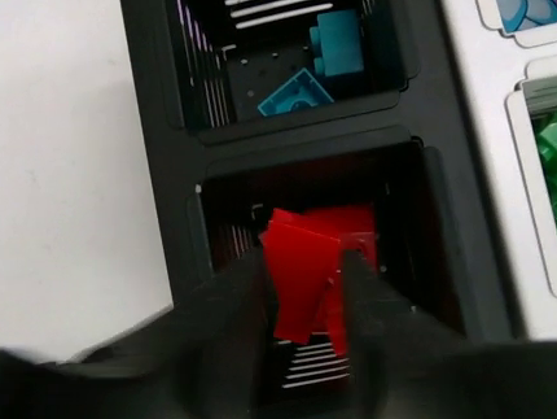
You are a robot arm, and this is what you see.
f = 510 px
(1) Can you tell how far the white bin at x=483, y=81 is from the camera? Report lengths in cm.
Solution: about 16.2 cm
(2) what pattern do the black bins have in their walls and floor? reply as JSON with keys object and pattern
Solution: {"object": "black bins", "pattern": "rows of narrow parallel slots"}
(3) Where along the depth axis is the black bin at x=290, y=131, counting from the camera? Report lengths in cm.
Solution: about 16.8 cm
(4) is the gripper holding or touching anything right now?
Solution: The blurry dark fingers are over the bin with the red pieces, but I can't tell whether they're touching any of them.
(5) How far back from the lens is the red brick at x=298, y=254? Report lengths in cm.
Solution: about 14.4 cm
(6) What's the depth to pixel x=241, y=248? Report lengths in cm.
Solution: about 22.8 cm
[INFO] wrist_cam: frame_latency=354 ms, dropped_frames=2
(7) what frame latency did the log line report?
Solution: The log reported a frame latency of 354 ms.
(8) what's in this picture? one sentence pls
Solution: A wrist camera view looking down into black slotted bins holding red and teal plastic blocks, with white bins at the right edge and blurry dark gripper fingers at the bottom.
